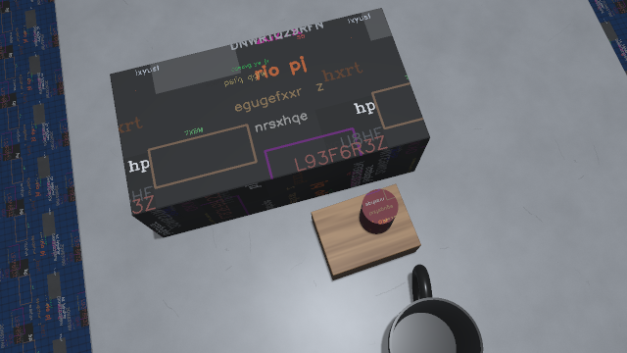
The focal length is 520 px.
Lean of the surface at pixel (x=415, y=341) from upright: 90°
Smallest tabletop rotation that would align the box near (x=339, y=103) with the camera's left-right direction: 15°
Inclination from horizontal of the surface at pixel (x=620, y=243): 0°
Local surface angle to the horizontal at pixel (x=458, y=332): 81°
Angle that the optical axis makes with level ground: 71°
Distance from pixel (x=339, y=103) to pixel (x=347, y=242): 122mm
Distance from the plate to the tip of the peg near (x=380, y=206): 38mm
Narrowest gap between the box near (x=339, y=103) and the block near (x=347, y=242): 16mm
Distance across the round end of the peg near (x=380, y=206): 30mm
